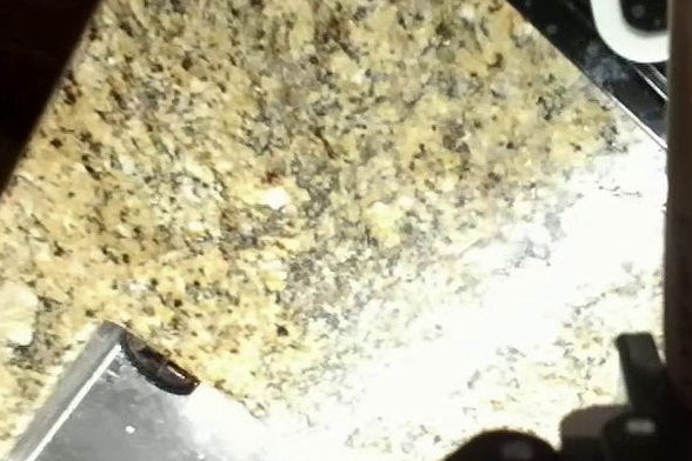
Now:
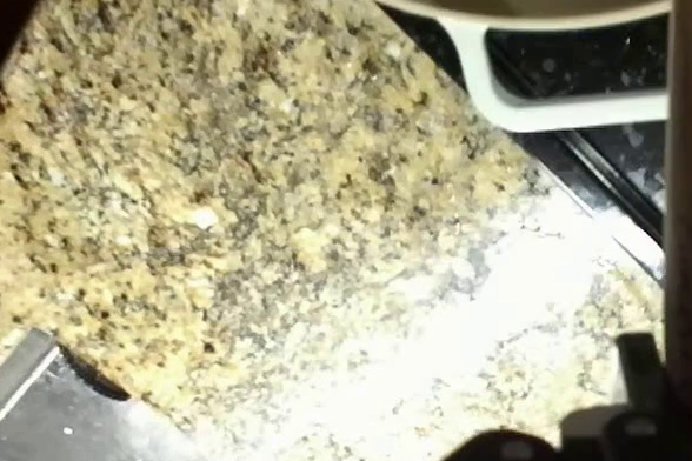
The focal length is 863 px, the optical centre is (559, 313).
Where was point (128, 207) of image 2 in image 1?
[200, 191]
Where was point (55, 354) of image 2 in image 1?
[116, 353]
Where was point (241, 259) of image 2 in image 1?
[314, 238]
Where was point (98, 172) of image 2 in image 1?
[169, 157]
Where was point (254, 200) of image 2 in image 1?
[327, 176]
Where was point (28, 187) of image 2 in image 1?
[100, 177]
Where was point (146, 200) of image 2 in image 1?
[217, 183]
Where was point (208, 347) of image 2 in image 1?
[282, 330]
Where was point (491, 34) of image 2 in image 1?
out of view
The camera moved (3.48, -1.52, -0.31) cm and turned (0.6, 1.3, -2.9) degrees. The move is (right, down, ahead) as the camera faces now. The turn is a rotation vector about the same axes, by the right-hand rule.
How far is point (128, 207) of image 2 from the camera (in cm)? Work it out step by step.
Same point in image 1: (200, 191)
Lens distortion: small
Corrected for the turn = (200, 191) rotated by (-0.6, -1.3, 2.9) degrees = (184, 180)
Shift in x = 184 - 128 = 56 px
Pixels from centre = 184 - 559 = -375 px
Depth = (focal length · move right - pixels from centre · move ahead) / shift = (863 · 3.48 - (-375) · (-0.31)) / 56 = (3003.24 - 116.25) / 56 = 2886.99 / 56 = 51.6 cm
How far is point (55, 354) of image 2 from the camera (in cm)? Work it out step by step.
Same point in image 1: (116, 353)
Lens distortion: small
Corrected for the turn = (116, 353) rotated by (-0.6, -1.3, 2.9) degrees = (89, 339)
Shift in x = 89 - 55 = 34 px
Pixels from centre = 89 - 559 = -470 px
Depth = (focal length · move right - pixels from centre · move ahead) / shift = (863 · 3.48 - (-470) · (-0.31)) / 34 = (3003.24 - 145.7) / 34 = 2857.54 / 34 = 84.0 cm
